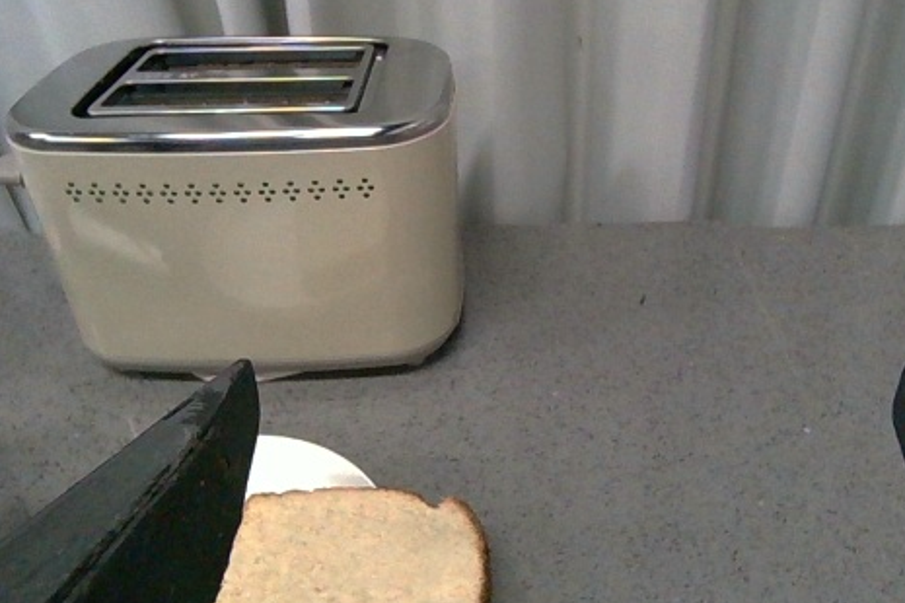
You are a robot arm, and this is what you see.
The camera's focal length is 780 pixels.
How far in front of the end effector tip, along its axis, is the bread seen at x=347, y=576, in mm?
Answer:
148 mm from the fingertips.
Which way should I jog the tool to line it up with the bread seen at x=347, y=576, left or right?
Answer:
Left!
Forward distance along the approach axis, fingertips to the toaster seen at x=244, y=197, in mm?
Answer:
294 mm in the pointing direction.
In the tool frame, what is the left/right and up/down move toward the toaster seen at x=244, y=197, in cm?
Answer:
Move 14.8 cm to the left and 13.8 cm down.
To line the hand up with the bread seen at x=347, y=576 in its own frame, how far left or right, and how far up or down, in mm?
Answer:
The sideways and vertical offset from the gripper's axis to the bread seen at x=347, y=576 is 78 mm to the left and 258 mm down.
